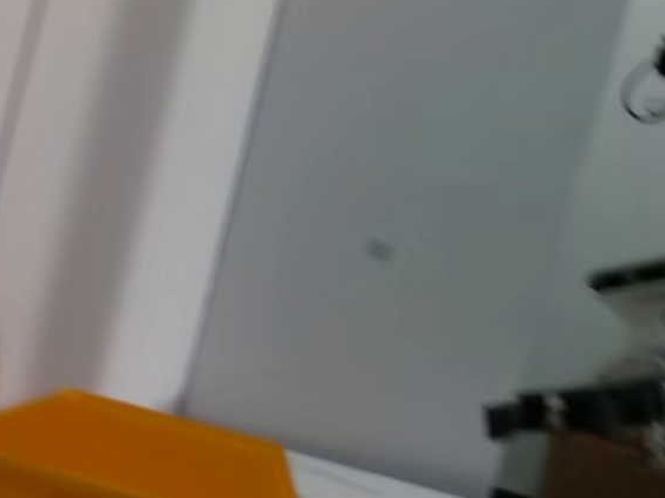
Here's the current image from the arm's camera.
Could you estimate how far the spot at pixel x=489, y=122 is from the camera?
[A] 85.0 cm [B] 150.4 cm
A
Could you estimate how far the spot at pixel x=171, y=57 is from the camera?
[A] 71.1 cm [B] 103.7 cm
A
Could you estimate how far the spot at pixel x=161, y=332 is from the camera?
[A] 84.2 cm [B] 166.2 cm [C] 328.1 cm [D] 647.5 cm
A
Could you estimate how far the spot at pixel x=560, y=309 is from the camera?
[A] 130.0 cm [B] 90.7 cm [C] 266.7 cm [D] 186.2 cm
C
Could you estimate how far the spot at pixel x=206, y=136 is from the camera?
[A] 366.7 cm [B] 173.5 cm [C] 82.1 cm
C
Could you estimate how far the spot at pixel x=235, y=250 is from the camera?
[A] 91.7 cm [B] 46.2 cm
A
